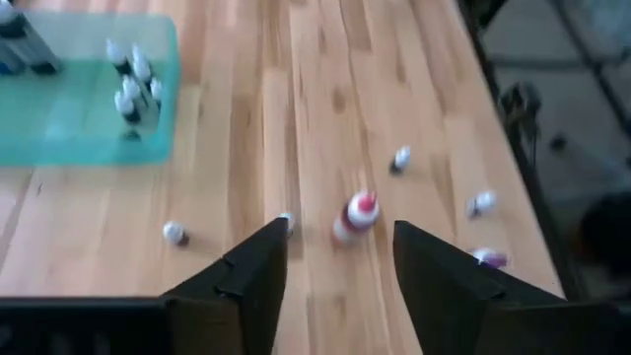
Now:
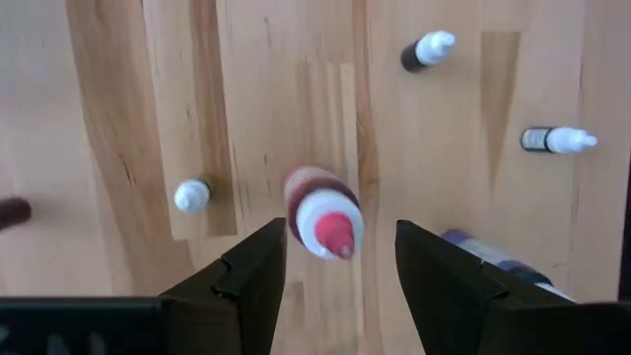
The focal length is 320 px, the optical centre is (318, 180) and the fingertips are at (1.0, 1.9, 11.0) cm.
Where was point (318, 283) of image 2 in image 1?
[355, 296]
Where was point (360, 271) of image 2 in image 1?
[381, 290]
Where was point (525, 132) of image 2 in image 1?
[466, 204]
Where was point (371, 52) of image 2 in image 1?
[373, 167]
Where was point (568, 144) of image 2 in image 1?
[484, 200]
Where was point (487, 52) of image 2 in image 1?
[434, 165]
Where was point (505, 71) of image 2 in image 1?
[445, 173]
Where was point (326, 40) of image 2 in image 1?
[350, 161]
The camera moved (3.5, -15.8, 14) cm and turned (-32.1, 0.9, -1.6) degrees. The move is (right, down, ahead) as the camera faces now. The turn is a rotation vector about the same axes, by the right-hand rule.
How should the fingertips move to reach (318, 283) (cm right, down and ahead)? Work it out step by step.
Same point in image 1: (355, 296)
Lens distortion: small
Corrected for the turn = (355, 296) rotated by (32.1, -0.9, 1.6) degrees = (348, 112)
Parallax in y = 112 - 283 = -171 px
Pixels from centre = 112 - 180 = -68 px
Depth = (focal length * move down - pixels from centre * move ahead) / parallax = (320 * (-15.8) - (-68) * 14) / (-171) = (-5056 - (-952)) / (-171) = -4104 / (-171) = 24.0 cm
Right of the camera = (x - centre x) * depth / focal length = (318 - 318) * 24.0 / 320 = 0.0 cm
Down from the camera = (y - centre y) * depth / focal length = (283 - 180) * 24.0 / 320 = 7.7 cm
Offset = (right, down, depth) - fingertips = (0.0, 7.7, 24.0) - (1.0, 1.9, 11.0) = (-1.0, 5.8, 13.0) cm
Between the fingers? no
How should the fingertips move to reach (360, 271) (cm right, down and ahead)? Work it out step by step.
Same point in image 1: (381, 290)
Lens distortion: small
Corrected for the turn = (381, 290) rotated by (32.1, -0.9, 1.6) degrees = (373, 107)
Parallax in y = 107 - 271 = -164 px
Pixels from centre = 107 - 180 = -73 px
Depth = (focal length * move down - pixels from centre * move ahead) / parallax = (320 * (-15.8) - (-73) * 14) / (-164) = (-5056 - (-1022)) / (-164) = -4034 / (-164) = 24.6 cm
Right of the camera = (x - centre x) * depth / focal length = (360 - 318) * 24.6 / 320 = 3.2 cm
Down from the camera = (y - centre y) * depth / focal length = (271 - 180) * 24.6 / 320 = 7.0 cm
Offset = (right, down, depth) - fingertips = (3.2, 7.0, 24.6) - (1.0, 1.9, 11.0) = (2.2, 5.1, 13.6) cm
Between the fingers? no
